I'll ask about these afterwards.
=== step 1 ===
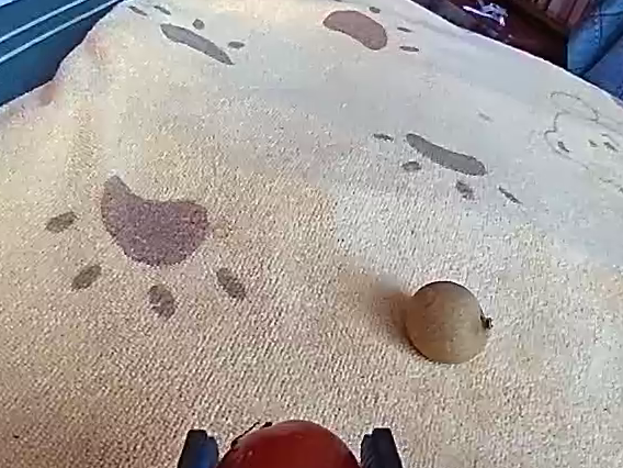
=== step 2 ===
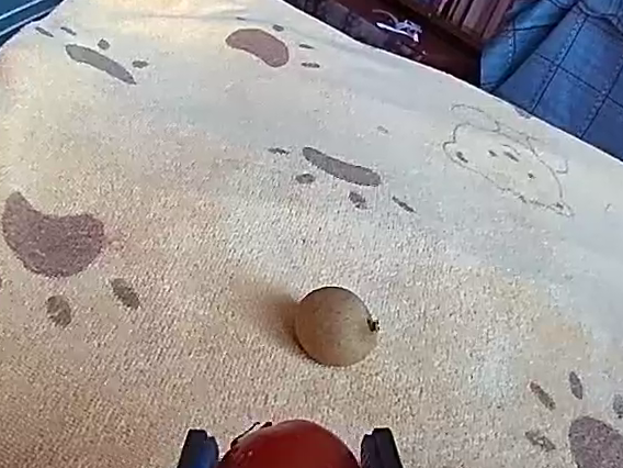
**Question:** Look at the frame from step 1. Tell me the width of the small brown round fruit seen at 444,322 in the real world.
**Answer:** About 1.1 in across.

